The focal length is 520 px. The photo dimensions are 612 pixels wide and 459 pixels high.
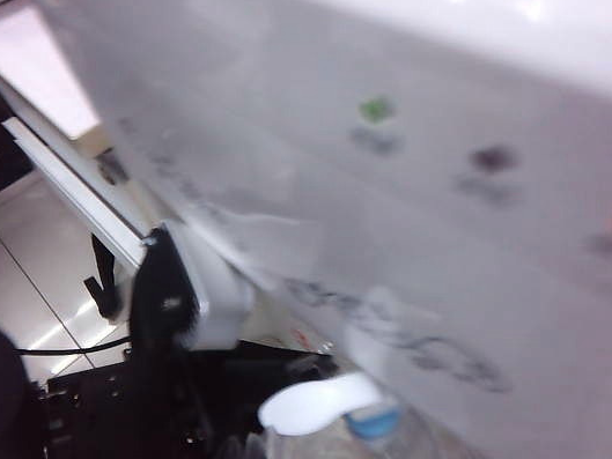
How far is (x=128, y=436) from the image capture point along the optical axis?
243 mm

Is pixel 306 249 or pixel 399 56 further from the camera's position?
pixel 306 249

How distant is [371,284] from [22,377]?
13.4 cm

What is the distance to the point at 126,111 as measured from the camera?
0.215 meters

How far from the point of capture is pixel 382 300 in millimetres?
151

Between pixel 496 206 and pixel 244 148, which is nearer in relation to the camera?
pixel 496 206

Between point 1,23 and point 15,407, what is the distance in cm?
49.8

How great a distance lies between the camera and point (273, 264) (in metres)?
0.197

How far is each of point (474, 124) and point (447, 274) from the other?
0.142 feet

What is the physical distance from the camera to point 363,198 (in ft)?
0.407

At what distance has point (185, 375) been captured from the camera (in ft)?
0.876

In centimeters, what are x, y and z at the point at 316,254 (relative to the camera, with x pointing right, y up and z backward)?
(0.3, -0.8, -16.4)

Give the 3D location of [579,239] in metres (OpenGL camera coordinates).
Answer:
(0.044, -0.002, -0.087)

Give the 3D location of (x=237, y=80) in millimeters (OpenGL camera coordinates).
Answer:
(-17, 37, -131)

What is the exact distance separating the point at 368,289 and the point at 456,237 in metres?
0.048

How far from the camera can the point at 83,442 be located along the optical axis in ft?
0.779

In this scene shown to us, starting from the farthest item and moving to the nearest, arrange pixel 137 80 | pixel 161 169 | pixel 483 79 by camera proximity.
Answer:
pixel 161 169 > pixel 137 80 > pixel 483 79

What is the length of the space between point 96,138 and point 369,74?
0.369m

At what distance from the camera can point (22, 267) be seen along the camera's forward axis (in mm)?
1366

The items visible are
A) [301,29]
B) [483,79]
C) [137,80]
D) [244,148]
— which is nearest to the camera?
[483,79]

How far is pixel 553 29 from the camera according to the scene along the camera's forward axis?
0.241 ft

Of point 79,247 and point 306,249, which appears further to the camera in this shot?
point 79,247

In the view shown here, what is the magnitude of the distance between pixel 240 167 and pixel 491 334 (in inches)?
3.41
